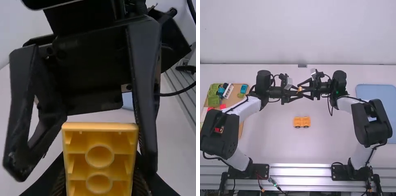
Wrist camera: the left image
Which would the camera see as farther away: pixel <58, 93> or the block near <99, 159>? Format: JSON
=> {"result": "pixel <58, 93>"}
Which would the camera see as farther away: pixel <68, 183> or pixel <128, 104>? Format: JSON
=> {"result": "pixel <128, 104>"}
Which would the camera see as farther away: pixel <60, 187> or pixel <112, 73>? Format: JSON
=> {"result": "pixel <112, 73>"}
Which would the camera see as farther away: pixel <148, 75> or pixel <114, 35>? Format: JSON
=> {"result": "pixel <114, 35>"}
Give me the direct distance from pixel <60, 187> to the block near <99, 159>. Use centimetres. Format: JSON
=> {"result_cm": 2.0}
